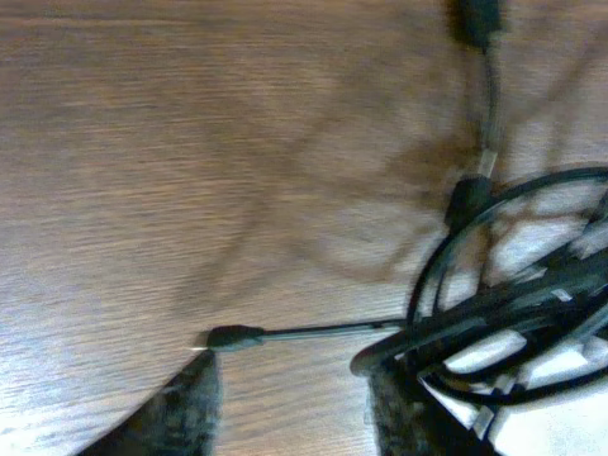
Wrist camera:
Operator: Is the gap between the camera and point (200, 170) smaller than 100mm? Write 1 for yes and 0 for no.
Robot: 0
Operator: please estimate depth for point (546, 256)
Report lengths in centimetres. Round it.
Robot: That's 18cm.
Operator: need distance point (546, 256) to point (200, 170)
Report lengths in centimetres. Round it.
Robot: Approximately 15cm.
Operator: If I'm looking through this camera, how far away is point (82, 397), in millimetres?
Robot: 164mm, roughly.
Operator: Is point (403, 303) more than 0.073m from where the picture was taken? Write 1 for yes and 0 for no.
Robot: 1
